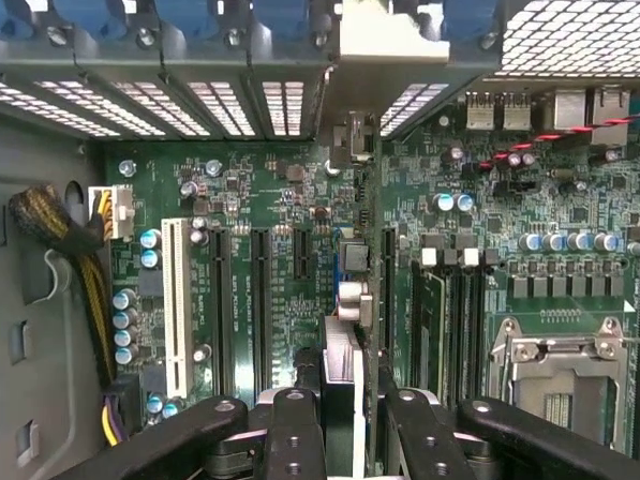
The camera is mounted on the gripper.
Quick check: how far is the silver end bracket at (x=376, y=33) from the green motherboard at (x=285, y=290)? (in millimeters) Digits only. 142
Let me check the distance from the point at (x=63, y=108) to the point at (x=239, y=54). (in millimeters) Digits only. 75
Please report the distance between the lens and the green motherboard at (x=285, y=290). (in millimeters) Digits only. 211
Range to the gpu at (x=346, y=381)? (in millimeters) Digits only. 118
